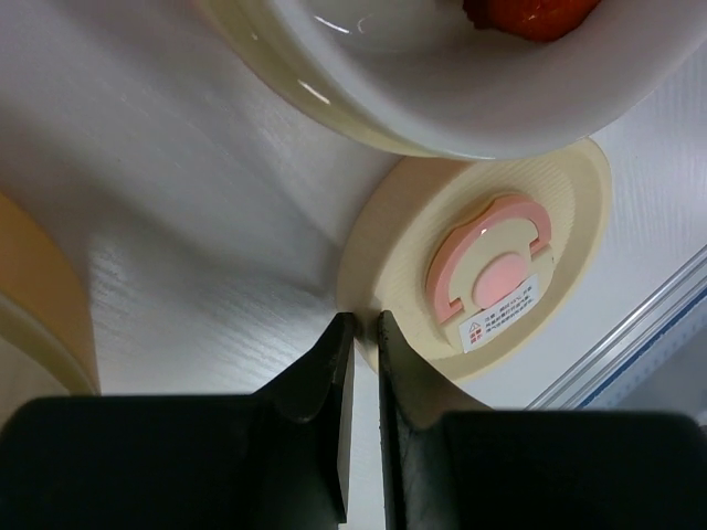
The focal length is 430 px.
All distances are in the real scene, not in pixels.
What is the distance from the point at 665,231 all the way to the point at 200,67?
27.0 centimetres

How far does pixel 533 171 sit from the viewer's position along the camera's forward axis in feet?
0.466

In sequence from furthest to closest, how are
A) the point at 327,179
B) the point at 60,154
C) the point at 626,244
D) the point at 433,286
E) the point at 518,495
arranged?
the point at 626,244 → the point at 433,286 → the point at 327,179 → the point at 60,154 → the point at 518,495

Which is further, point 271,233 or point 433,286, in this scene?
point 433,286

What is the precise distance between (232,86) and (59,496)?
0.089m

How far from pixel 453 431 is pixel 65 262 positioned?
0.099 meters

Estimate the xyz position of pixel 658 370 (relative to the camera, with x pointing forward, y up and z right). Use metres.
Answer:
(0.396, -0.097, 0.278)

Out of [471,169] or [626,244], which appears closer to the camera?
[471,169]

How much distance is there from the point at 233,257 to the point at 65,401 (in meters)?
0.090

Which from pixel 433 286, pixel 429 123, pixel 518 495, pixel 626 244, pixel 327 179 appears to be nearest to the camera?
pixel 518 495

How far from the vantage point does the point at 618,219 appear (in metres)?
0.216

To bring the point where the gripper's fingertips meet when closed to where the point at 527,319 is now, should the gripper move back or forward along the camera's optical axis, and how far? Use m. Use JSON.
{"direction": "forward", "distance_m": 0.045}

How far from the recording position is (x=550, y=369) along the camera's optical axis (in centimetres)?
28.5

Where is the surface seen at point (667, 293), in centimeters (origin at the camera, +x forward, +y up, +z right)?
(31.1, -2.0, 22.5)

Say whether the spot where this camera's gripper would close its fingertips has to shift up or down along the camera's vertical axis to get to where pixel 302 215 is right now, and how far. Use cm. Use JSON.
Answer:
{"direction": "up", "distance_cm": 3.4}

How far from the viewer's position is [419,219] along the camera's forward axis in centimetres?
12.6

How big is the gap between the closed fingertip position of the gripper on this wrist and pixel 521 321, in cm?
8.5

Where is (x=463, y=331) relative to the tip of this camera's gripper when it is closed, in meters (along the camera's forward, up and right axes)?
(0.021, -0.007, 0.040)

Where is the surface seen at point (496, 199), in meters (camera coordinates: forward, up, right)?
(0.139, 0.021, 0.044)

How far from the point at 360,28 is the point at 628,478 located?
10.2 cm

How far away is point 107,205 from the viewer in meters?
0.099

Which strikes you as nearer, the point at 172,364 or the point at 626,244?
the point at 172,364

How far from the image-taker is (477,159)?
2.72 inches

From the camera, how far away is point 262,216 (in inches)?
4.72

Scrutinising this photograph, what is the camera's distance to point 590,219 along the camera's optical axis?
170 millimetres

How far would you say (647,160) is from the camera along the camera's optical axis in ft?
0.656

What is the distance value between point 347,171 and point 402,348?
0.174 ft
